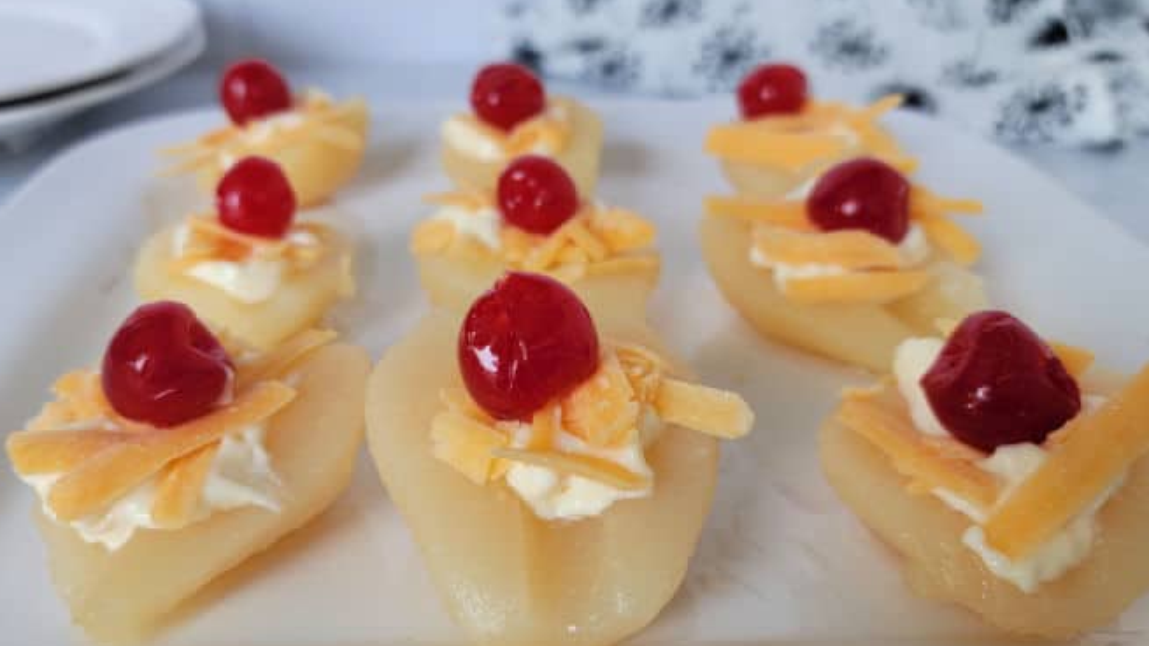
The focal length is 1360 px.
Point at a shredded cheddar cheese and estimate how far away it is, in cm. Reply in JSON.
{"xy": [142, 443], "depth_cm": 20.2}
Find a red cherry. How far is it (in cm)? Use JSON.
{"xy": [999, 383], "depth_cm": 19.8}
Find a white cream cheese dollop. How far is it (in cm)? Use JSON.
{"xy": [218, 494], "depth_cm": 20.3}
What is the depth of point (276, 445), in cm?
21.5
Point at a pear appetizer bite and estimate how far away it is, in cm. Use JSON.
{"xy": [546, 469], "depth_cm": 19.8}
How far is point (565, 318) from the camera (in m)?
0.20
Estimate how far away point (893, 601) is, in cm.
20.4
